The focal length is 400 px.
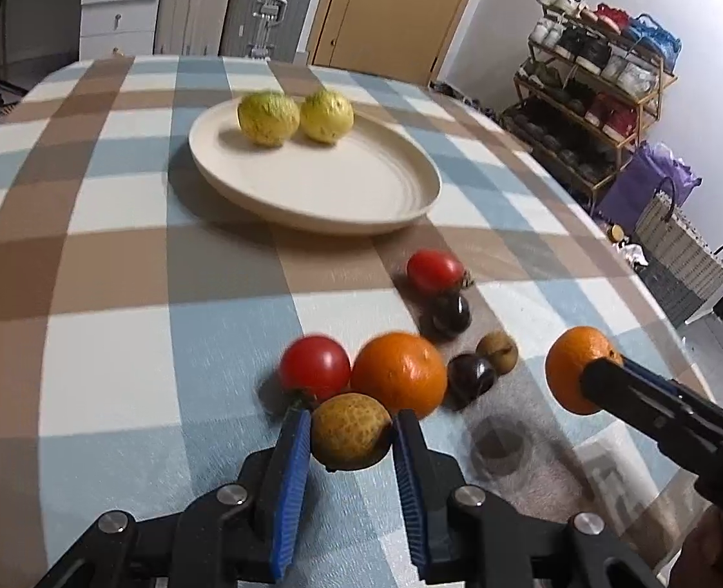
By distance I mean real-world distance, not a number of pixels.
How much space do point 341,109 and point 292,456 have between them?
0.298 metres

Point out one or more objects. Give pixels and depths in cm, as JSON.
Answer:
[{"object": "small tan fruit", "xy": [350, 431], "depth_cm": 12.0}, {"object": "shoe rack", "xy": [594, 100], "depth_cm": 132.6}, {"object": "small brown fruit", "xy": [499, 352], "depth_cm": 20.0}, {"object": "cream plate", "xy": [336, 184], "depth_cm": 30.0}]

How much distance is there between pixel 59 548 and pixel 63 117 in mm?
376

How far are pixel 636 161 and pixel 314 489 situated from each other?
1.598m

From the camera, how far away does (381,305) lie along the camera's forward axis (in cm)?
22.8

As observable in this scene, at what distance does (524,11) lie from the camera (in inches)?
70.19

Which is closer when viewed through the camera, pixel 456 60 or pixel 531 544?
pixel 531 544

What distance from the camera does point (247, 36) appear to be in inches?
56.27

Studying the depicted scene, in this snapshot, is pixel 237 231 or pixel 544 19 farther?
pixel 544 19

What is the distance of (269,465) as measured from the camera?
0.094 metres

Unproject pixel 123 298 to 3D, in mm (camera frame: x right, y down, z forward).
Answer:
(-121, 1, 176)

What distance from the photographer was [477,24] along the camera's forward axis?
214.3 centimetres

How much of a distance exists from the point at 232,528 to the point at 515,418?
6.84 inches

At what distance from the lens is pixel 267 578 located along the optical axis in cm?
6.2

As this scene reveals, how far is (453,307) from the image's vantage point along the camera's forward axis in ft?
0.707

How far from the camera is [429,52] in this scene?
2.339 metres

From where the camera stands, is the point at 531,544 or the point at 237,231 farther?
the point at 237,231

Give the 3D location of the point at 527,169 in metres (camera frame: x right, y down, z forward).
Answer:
(0.231, -0.175, 0.503)
